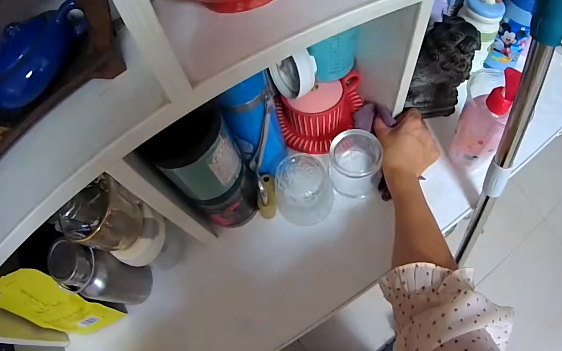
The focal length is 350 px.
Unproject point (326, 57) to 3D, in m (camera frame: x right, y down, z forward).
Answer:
(0.054, -0.152, 0.428)

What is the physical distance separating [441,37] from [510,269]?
1.244 metres

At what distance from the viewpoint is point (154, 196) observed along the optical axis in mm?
320

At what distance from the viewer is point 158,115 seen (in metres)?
0.249

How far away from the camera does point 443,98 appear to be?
19.09 inches

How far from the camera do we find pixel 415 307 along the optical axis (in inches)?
11.62

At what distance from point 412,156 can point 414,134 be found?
0.031m

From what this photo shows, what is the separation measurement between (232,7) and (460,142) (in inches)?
13.52

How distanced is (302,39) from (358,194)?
0.288 m

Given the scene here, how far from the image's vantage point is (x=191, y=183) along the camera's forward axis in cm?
36.0

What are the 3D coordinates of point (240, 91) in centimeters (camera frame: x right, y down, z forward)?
(-4.3, -8.4, 34.3)

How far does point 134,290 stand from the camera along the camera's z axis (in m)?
0.445

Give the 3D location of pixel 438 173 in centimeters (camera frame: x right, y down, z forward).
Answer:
(23.2, -0.5, 47.9)

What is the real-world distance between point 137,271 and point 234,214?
163 mm

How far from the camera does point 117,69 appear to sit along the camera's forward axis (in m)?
0.270

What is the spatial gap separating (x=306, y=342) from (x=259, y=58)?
1213mm

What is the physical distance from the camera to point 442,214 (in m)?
0.465

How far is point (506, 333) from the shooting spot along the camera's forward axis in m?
0.279
